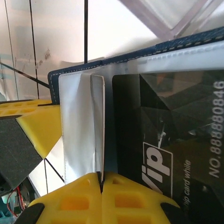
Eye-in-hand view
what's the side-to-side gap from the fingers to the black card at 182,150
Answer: Right 2.7 cm.
